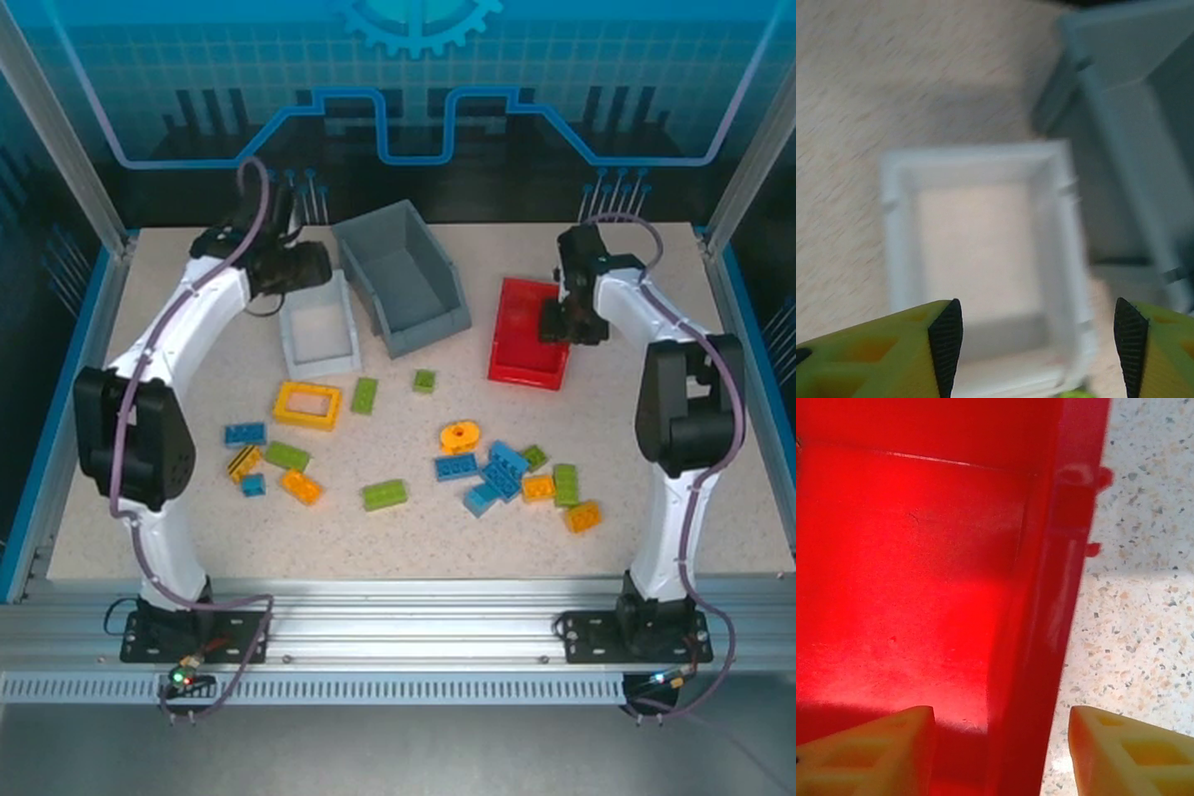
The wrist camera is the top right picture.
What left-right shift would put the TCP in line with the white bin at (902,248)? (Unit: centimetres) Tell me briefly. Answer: 8.5 centimetres left or so.
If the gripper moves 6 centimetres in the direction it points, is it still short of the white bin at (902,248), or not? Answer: yes
